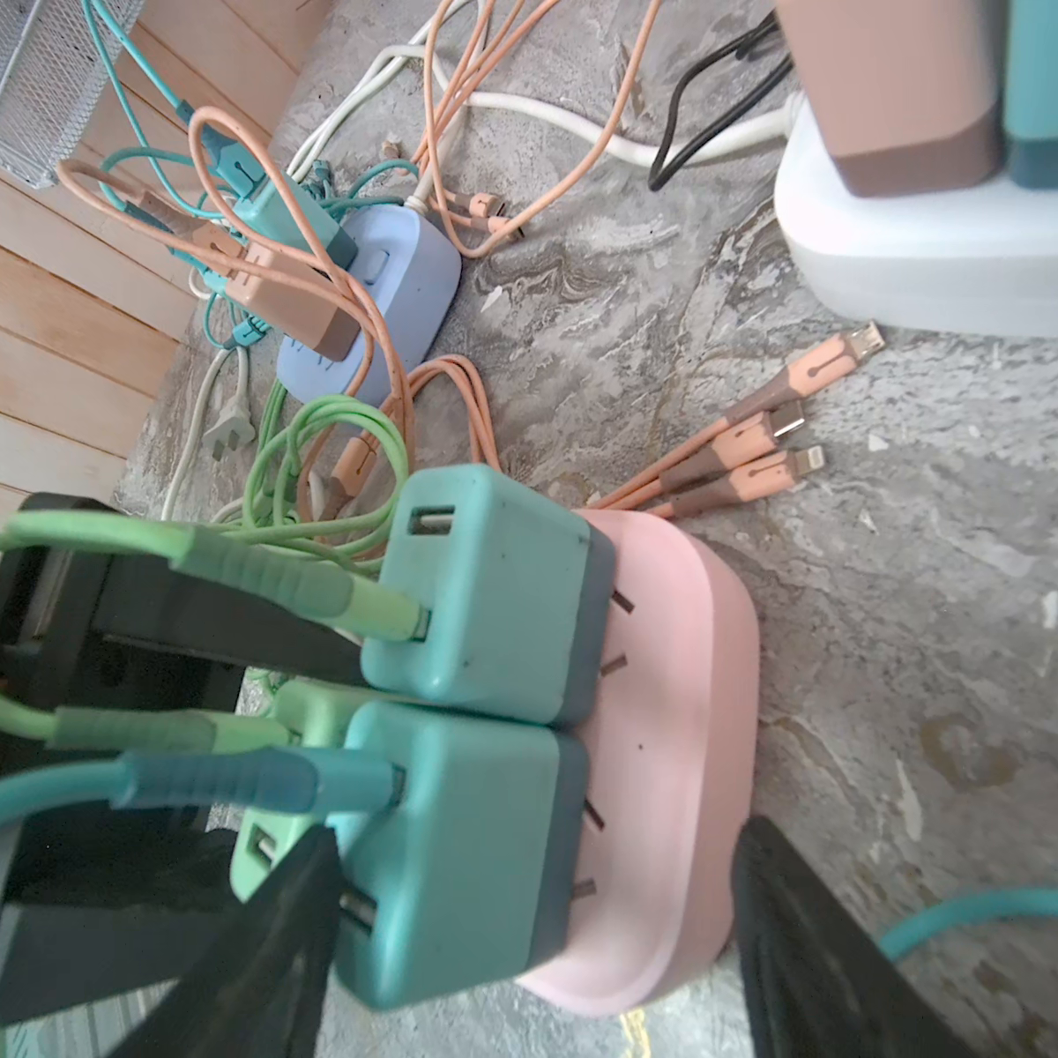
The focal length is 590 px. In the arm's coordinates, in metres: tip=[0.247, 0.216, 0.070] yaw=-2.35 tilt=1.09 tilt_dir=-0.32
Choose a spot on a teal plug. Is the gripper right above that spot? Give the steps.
Teal plug: pixel (460, 853)
Where the gripper would land: (579, 850)
Gap right in the image ~ -0.006 m
Gap up in the image ~ 0.000 m
Image right, in the arm's axes = (cos(yaw), sin(yaw)) = (cos(-2.35), sin(-2.35)) = (-0.703, -0.711)
Image up, in the arm's axes = (-sin(yaw), cos(yaw)) = (0.711, -0.703)
Move = gap right * image right + gap up * image up = -0.006 * (-0.703, -0.711) + 0.000 * (0.711, -0.703) = (0.004, 0.004) m
New position = tip + move = (0.247, 0.216) + (0.004, 0.004) = (0.251, 0.220) m
Distance to move = sqrt(0.004**2 + 0.004**2) = 0.006 m
Lined up (within 0.02 m)? 0.006 < 0.02, so yes
